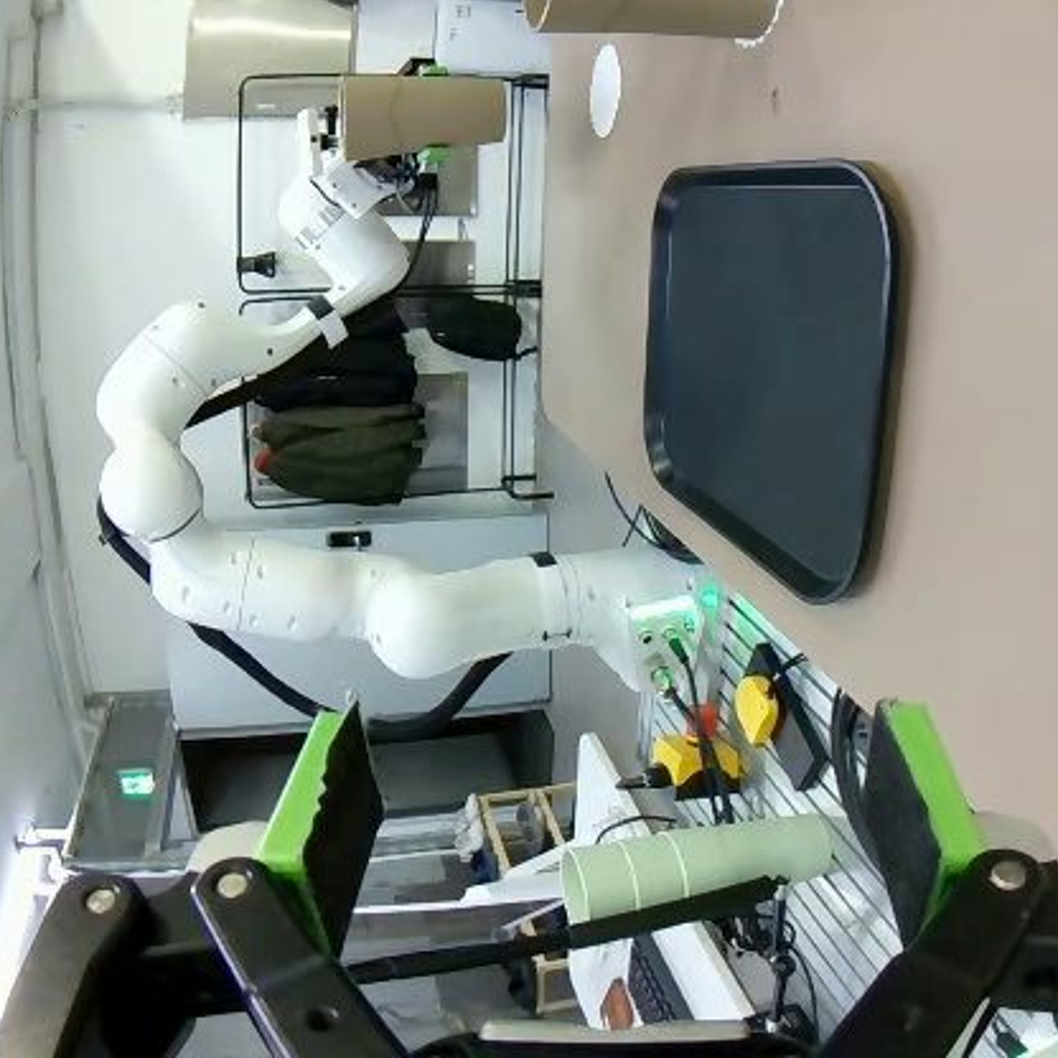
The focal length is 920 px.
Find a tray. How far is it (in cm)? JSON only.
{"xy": [776, 255], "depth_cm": 58.4}
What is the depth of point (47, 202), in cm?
363.8
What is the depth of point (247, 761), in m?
4.76
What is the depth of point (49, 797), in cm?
347.3
